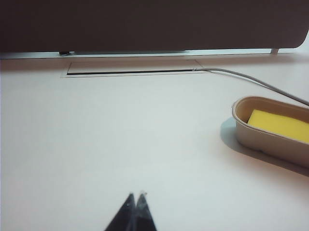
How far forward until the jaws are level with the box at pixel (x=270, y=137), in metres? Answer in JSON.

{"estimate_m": 0.184}

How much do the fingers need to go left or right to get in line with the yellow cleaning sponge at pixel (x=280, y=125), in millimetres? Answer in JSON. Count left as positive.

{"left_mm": -194}

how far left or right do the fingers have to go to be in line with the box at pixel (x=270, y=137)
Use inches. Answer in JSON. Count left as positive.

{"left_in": -6.3}

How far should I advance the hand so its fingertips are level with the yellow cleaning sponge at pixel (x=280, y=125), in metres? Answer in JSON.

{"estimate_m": 0.227}

